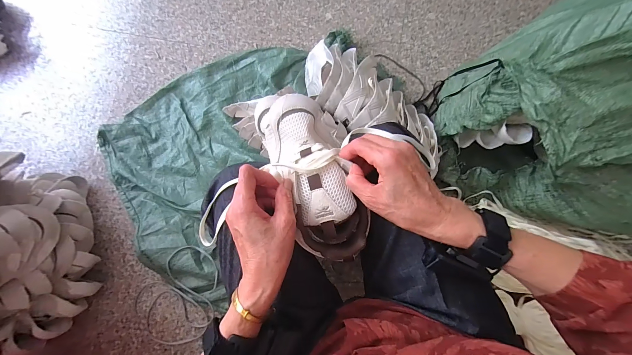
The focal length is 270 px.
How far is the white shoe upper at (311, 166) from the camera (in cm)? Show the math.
Edge pixels: (274, 98), (351, 259)
Physical span ≈ 22.8 cm
Apparent span = sqrt((351 - 274)^2 + (259 - 98)^2) = 178 px
Depth = focal length * physical span / apparent span = 270 * 22.8 / 178 = 34.6 cm
